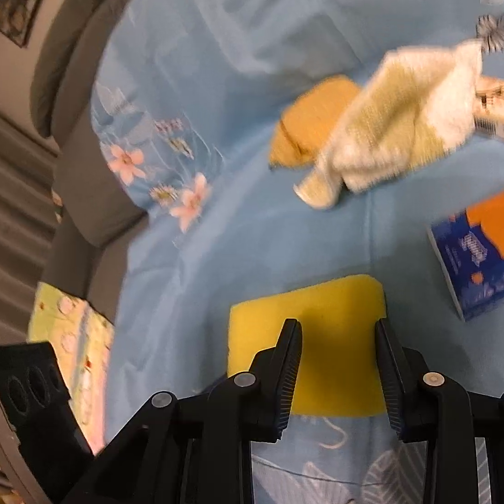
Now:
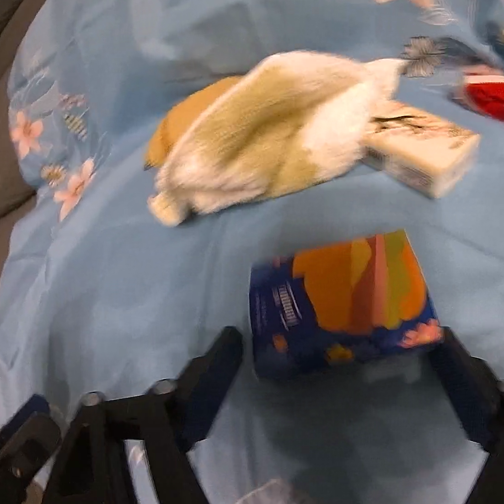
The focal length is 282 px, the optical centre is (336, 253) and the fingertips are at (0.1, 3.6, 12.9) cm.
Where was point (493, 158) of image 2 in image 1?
out of view
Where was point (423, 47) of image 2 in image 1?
[490, 24]
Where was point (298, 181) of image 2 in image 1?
[430, 154]
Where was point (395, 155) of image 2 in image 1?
[501, 122]
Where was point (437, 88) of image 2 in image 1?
out of view
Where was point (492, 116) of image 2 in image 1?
out of view
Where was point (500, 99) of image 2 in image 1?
out of view
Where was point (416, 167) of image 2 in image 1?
out of view
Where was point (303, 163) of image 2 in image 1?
[432, 138]
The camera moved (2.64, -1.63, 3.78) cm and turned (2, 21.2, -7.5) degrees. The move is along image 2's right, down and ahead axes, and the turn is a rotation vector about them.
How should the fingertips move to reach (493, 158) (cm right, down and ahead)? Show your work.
Same point in image 1: out of view, so can't triangulate
Depth by eye ≈ 16.3 cm
Right of the camera ≈ 10.7 cm
Down from the camera ≈ -6.4 cm
Offset = (right, down, depth) - fingertips = (10.7, -6.4, 16.3) - (0.1, 3.6, 12.9) = (10.6, -10.0, 3.4) cm
Between the fingers? no
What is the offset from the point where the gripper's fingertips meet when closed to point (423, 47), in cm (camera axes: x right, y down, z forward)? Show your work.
Same point in image 1: (490, 24)
Lens distortion: too large to triangulate
Depth by eye ≈ 19.9 cm
Right of the camera ≈ 8.0 cm
Down from the camera ≈ -18.9 cm
Offset = (right, down, depth) - fingertips = (8.0, -18.9, 19.9) - (0.1, 3.6, 12.9) = (7.9, -22.5, 7.0) cm
Between the fingers? no
